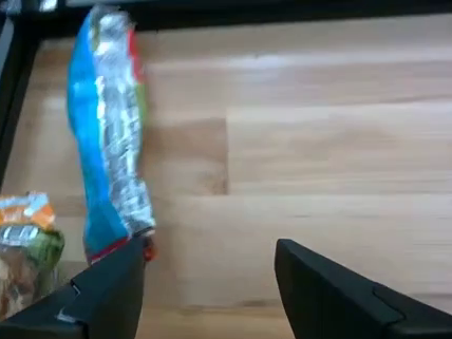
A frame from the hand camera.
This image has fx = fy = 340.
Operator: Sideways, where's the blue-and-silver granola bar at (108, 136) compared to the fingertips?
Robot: 3.8 centimetres left
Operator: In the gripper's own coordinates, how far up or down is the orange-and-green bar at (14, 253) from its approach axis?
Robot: 0.4 centimetres down
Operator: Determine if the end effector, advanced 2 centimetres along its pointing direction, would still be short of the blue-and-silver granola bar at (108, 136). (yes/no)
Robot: Yes
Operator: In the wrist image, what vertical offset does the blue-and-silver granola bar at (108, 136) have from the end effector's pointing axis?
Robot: 3.1 centimetres up
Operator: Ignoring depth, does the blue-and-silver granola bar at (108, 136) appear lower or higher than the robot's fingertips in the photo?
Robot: Higher
